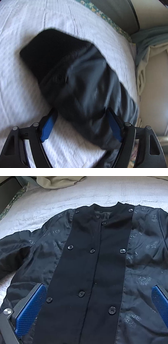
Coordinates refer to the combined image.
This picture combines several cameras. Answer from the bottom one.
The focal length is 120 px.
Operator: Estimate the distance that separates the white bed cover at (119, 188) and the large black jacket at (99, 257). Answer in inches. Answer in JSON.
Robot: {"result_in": 17.3}
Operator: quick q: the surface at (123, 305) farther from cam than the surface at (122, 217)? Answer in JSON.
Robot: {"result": false}
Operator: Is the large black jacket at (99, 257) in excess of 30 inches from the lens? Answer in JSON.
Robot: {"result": false}
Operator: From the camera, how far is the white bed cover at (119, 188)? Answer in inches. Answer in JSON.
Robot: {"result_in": 21.1}
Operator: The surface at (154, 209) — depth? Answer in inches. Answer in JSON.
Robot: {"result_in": 12.5}
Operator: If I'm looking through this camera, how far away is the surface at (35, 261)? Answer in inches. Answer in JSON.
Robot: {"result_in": 13.8}
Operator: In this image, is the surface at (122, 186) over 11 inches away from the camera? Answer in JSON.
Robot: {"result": true}
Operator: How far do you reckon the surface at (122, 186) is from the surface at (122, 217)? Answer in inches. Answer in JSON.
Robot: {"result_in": 12.5}
